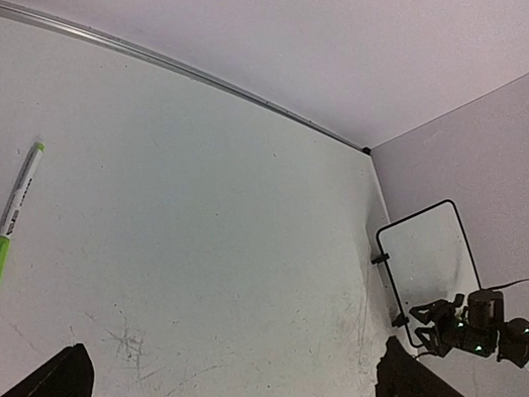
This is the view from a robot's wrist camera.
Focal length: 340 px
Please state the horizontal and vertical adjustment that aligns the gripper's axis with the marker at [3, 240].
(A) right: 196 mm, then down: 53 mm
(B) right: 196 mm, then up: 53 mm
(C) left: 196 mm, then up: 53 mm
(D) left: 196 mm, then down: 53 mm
D
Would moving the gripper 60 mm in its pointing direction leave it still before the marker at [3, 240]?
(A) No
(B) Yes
B
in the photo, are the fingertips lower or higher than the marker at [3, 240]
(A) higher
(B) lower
B
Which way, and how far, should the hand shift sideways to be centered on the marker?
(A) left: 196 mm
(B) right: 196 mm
A
